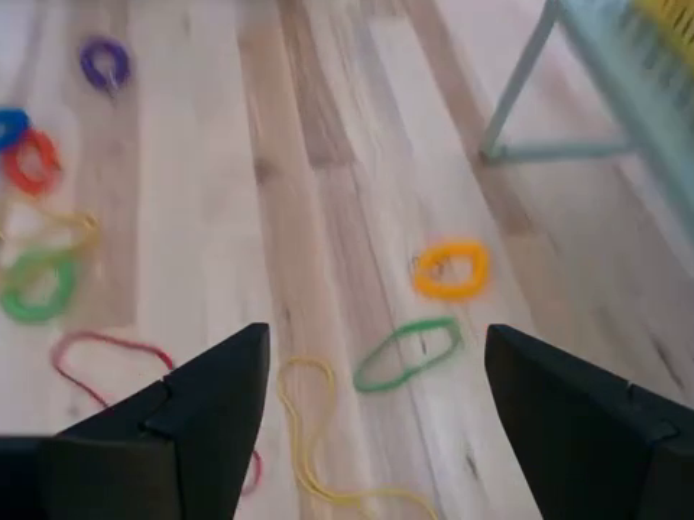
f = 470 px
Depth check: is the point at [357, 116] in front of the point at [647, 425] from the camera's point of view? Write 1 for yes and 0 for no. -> 0
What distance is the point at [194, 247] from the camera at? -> Around 33.0cm.
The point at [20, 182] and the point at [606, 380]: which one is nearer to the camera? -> The point at [606, 380] is closest.
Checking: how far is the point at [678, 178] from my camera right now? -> Looks like 21.6cm.
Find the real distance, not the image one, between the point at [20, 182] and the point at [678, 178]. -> Close to 41.3cm.
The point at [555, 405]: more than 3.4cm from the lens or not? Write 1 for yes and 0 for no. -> 1
